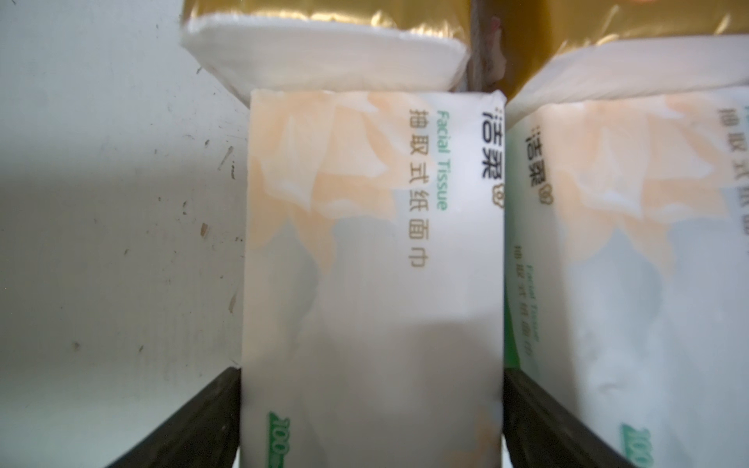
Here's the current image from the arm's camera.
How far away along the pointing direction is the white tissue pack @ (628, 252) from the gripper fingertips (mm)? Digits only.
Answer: 9
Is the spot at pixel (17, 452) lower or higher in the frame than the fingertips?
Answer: lower
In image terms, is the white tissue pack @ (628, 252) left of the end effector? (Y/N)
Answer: N
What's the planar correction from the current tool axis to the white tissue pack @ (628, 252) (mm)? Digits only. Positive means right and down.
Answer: [81, -45]
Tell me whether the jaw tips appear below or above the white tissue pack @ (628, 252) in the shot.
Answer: below
